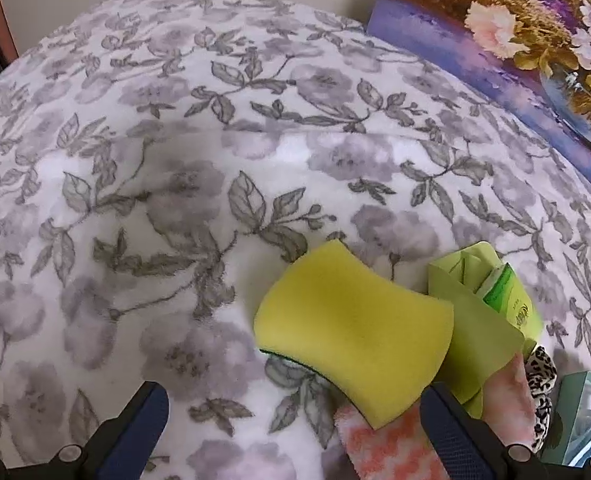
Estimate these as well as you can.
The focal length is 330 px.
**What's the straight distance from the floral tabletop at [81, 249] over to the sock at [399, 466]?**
about 25.3 cm

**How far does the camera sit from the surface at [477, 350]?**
about 15.0 cm

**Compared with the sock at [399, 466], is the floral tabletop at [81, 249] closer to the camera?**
no

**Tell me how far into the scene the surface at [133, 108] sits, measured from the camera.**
about 27.3 cm

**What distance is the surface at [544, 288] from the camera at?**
about 23.6 cm

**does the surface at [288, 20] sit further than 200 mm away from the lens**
yes

